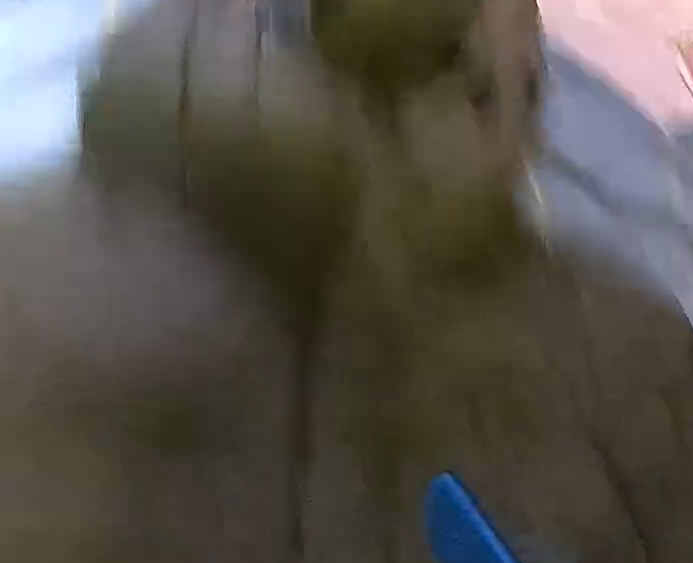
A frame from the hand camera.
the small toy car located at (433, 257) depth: Can't see any small toy car
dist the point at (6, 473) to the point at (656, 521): 35.4 cm
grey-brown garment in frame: Yes
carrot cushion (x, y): Not in the image
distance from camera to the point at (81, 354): 24.1 cm
